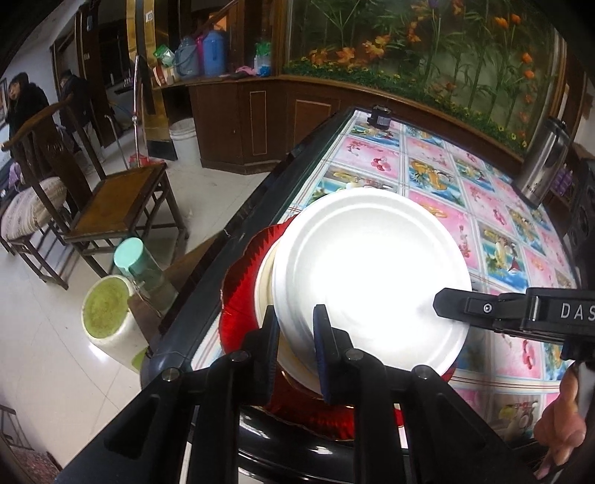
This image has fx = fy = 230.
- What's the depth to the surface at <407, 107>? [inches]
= 38.2
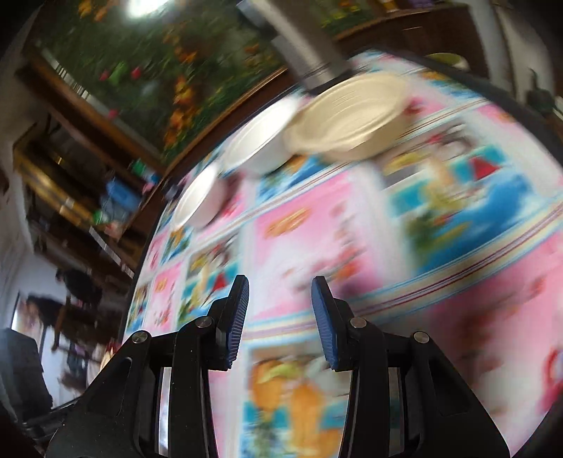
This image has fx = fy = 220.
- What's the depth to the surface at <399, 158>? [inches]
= 6.7
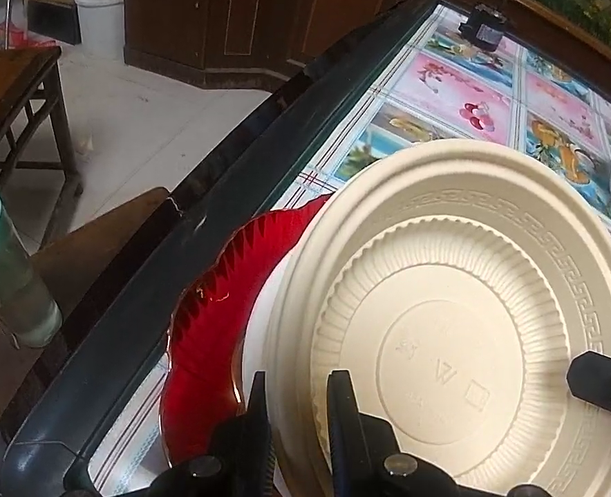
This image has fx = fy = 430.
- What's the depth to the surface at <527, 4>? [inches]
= 39.1
